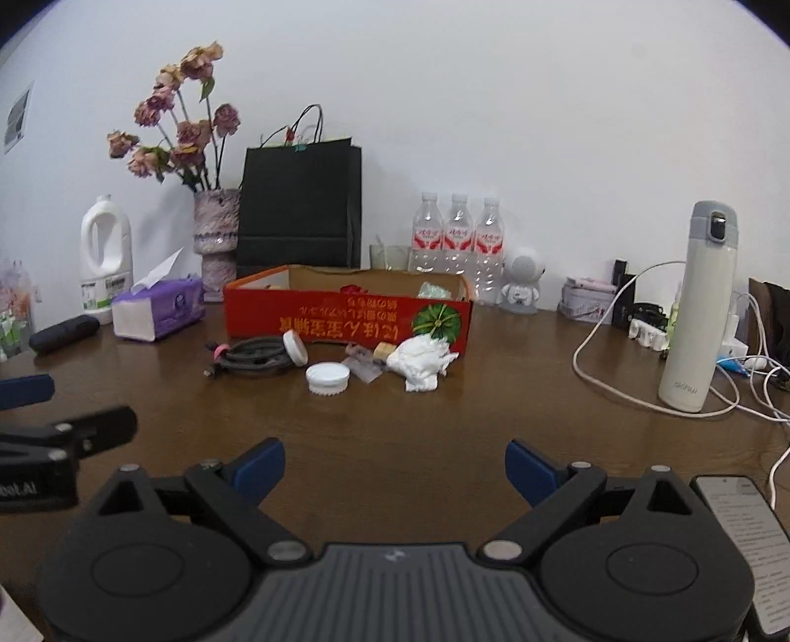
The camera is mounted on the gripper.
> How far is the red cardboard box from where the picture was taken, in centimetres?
43.7 cm
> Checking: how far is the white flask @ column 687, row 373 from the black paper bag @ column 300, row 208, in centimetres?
69.0 cm
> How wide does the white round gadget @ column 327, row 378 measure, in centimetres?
3.8 cm
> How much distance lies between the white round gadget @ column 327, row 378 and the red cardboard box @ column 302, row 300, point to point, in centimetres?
14.8 cm
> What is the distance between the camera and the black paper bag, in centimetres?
66.6 cm
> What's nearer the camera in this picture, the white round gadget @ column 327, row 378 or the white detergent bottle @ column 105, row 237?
the white round gadget
